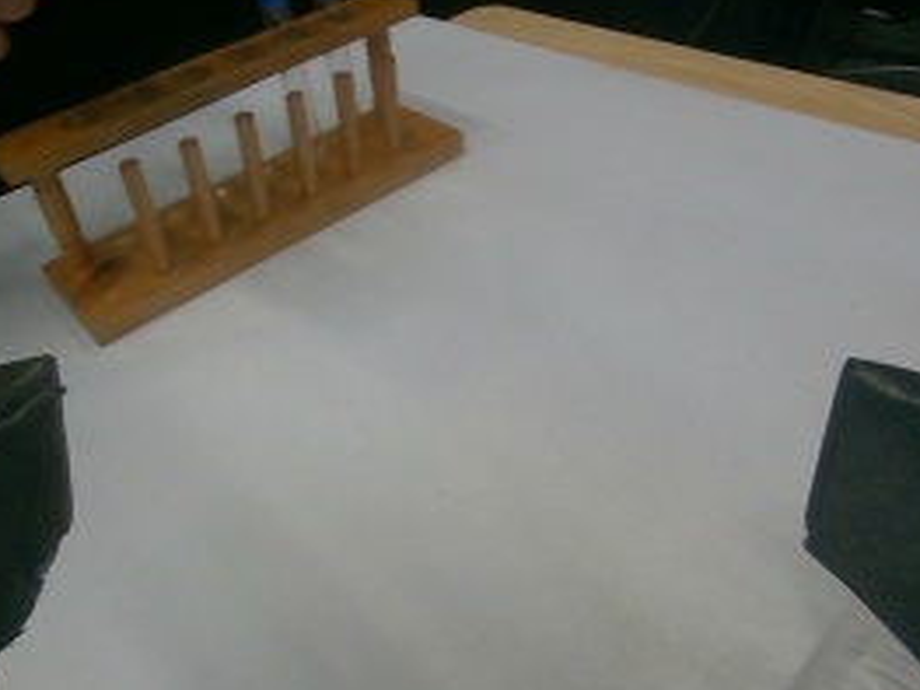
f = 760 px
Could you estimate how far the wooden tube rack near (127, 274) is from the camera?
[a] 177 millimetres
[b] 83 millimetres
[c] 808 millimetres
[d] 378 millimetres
d
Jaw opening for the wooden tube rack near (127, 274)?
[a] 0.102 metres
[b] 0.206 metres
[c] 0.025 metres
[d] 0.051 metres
a
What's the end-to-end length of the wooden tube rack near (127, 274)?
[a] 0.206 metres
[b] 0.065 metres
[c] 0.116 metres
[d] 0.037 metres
a
